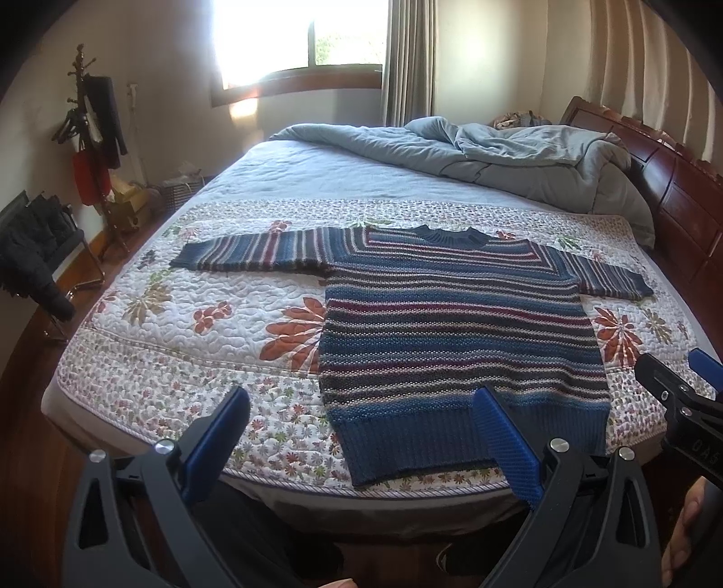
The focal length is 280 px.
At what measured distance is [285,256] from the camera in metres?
0.549

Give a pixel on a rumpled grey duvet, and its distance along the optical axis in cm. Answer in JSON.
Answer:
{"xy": [518, 163], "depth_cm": 82.5}

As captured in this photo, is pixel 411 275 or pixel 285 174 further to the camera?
pixel 285 174

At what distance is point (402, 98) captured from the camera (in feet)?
4.960

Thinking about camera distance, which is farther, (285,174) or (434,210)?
(285,174)

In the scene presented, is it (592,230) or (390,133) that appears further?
(390,133)

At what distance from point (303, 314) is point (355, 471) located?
263 millimetres

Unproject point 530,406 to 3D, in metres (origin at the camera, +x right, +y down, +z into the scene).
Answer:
(0.239, 0.142, 0.321)

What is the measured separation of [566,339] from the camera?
39.3 cm

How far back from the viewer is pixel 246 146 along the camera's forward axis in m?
1.878

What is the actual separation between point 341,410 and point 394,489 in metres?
0.119

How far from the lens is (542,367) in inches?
14.25

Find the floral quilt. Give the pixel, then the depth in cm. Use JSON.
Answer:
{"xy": [180, 335], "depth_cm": 40.1}

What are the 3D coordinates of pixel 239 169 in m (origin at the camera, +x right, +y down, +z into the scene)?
(-0.561, -0.628, 1.070)

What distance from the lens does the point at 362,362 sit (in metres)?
0.378

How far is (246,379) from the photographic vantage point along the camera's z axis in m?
0.362

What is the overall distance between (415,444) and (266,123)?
2332mm

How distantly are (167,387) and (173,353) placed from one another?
2.63 inches

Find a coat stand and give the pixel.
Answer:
[90,132]

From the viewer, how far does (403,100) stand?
1.518m
